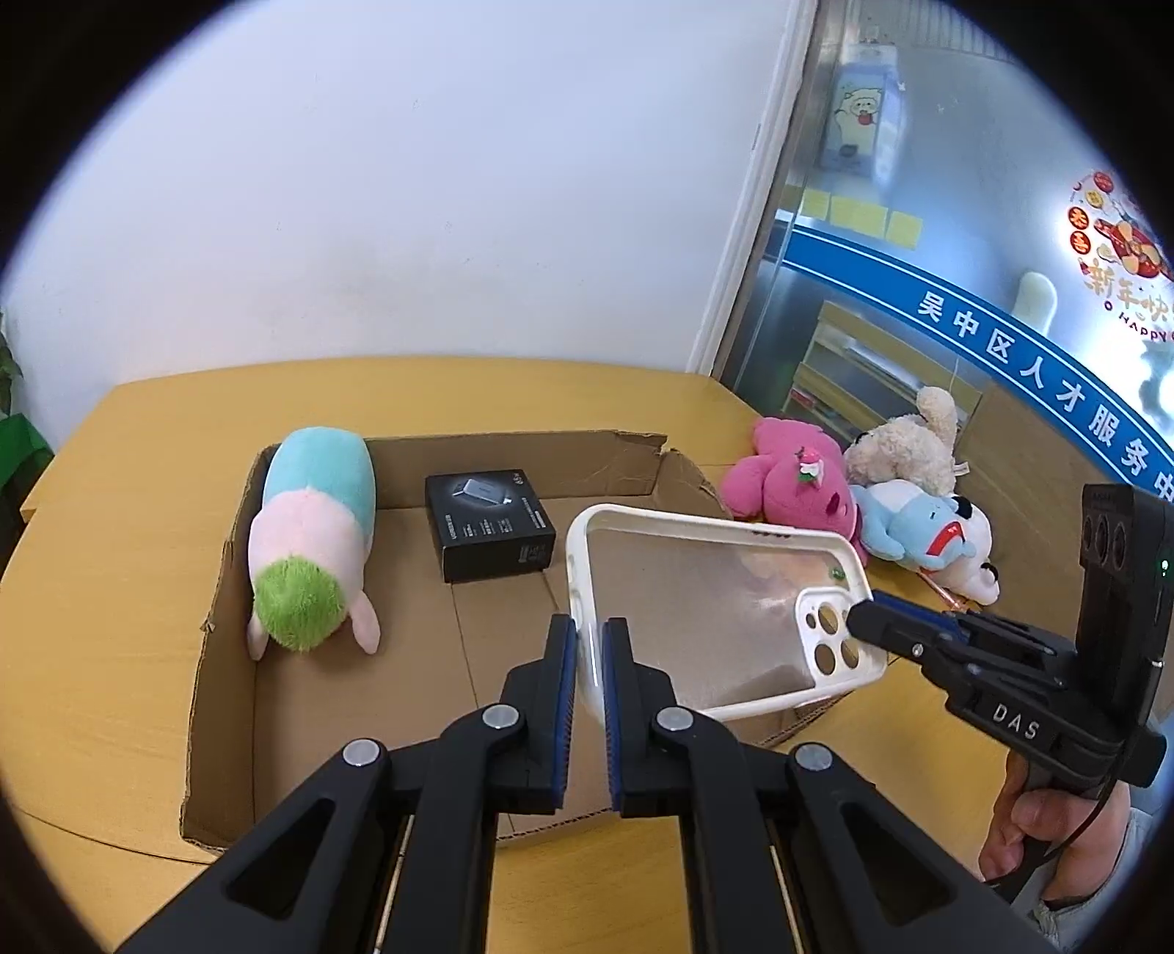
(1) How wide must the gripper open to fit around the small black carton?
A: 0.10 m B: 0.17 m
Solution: A
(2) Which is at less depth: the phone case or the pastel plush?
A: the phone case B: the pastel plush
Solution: A
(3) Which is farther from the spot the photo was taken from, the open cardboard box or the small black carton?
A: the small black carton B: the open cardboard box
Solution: B
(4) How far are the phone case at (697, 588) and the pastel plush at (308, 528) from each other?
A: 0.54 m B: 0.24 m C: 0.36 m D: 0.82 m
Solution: B
